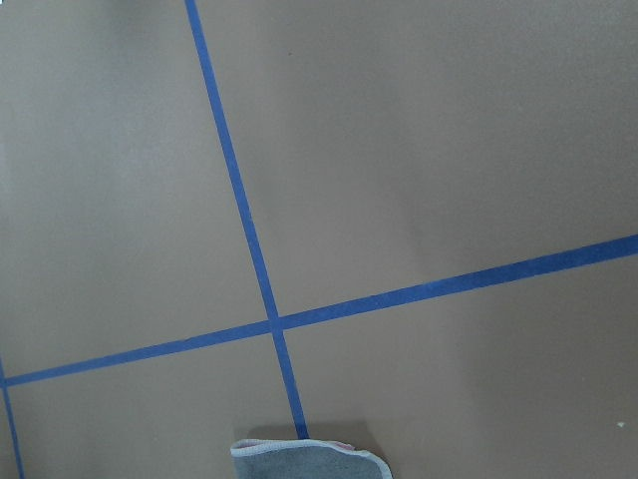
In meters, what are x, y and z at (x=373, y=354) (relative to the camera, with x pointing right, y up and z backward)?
(0.037, -0.079, -0.313)

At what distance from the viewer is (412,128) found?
29.4 centimetres

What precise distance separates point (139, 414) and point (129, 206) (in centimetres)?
19.4

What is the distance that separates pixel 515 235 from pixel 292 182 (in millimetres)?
156

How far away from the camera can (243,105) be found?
0.354 m

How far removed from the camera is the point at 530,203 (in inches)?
10.39

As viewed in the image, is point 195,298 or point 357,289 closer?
point 357,289

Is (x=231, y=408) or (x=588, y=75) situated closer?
(x=588, y=75)

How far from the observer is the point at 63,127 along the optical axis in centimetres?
45.8

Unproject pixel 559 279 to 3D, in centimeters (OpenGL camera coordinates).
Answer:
(13.6, -2.4, -25.9)

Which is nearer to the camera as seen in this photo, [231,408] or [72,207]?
[231,408]

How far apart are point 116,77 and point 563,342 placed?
16.36 inches

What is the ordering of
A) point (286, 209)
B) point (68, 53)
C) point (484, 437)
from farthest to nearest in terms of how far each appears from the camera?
point (68, 53)
point (286, 209)
point (484, 437)

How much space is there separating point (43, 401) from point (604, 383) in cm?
52.9

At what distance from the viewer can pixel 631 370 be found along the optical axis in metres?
0.245

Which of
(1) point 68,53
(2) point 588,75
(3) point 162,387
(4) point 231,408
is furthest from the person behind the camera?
(1) point 68,53

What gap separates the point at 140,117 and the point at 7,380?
1.185 feet

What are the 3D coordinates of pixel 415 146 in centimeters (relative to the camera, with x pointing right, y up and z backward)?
(6.1, 5.8, -29.4)

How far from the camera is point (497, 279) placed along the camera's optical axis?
274 mm

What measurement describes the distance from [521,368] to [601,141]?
0.135 metres

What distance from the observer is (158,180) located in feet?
1.316

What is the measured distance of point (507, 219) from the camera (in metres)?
0.270

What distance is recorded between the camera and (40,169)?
47.9 centimetres
